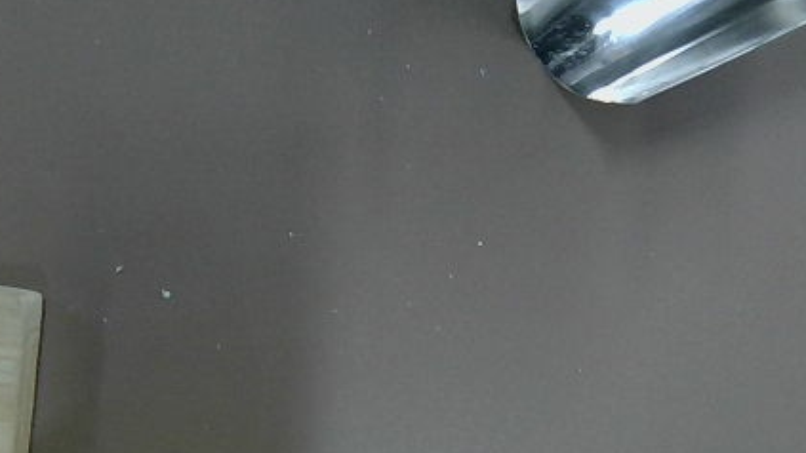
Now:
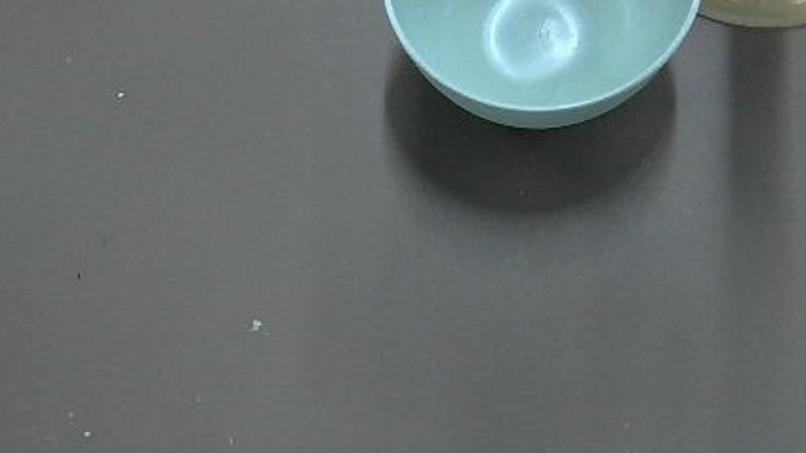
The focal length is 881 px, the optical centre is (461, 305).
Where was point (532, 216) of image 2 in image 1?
out of view
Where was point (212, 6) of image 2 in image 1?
out of view
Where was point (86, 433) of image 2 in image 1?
out of view
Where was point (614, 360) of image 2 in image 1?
out of view
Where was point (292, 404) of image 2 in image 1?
out of view
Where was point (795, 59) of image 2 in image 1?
out of view
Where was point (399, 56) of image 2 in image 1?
out of view
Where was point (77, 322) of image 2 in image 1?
out of view
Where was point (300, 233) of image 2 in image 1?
out of view
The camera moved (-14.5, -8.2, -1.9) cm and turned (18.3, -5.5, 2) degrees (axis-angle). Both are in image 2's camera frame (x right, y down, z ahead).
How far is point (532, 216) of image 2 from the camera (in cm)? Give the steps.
Same point in image 1: out of view, so can't triangulate
Depth ≈ 40.0 cm
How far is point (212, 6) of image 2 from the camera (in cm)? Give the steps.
Same point in image 1: out of view, so can't triangulate
Depth ≈ 44.0 cm
